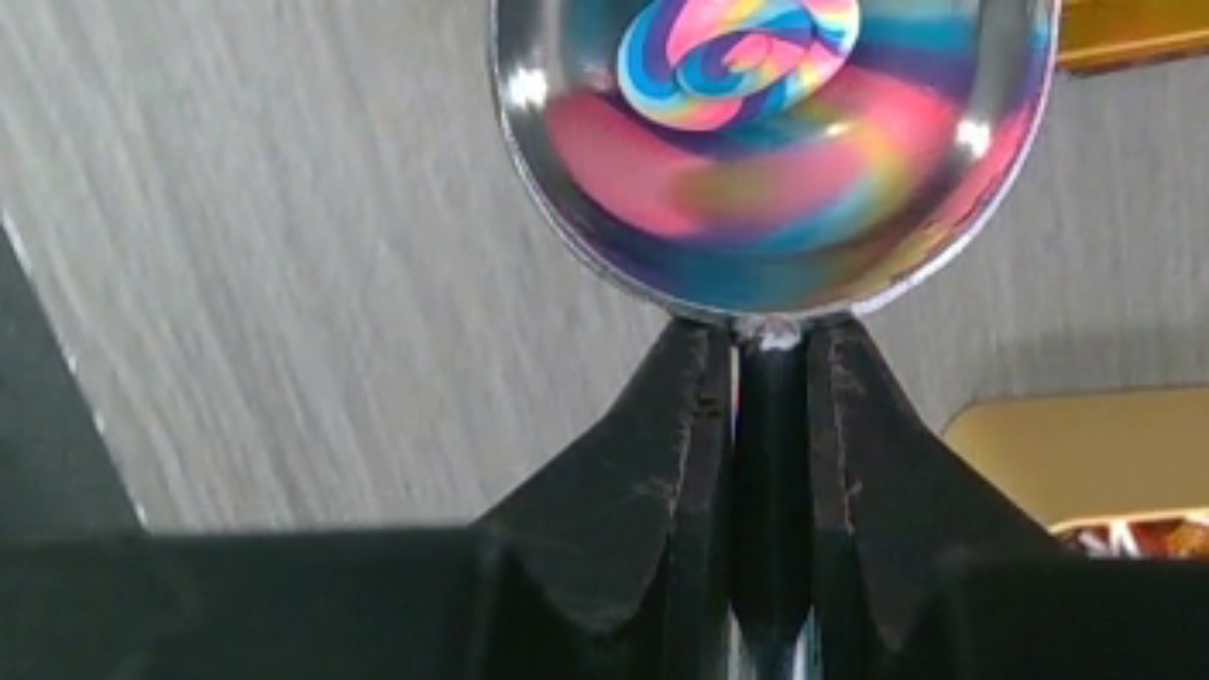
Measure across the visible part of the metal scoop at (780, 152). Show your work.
Physical span ≈ 5.1 cm
Endpoints: (507, 136), (1018, 166)
Span in the image = √((1018 - 507)² + (166 - 136)²) = 512 px
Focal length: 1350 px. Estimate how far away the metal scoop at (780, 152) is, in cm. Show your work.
Depth = focal length · physical span / span in the image = 1350 · 5.1 / 512 = 13.4 cm
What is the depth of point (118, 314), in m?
0.270
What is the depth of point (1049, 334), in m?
0.330
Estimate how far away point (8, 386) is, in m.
0.280
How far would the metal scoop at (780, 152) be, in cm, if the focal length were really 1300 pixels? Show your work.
Depth = focal length · physical span / span in the image = 1300 · 5.1 / 512 = 12.9 cm
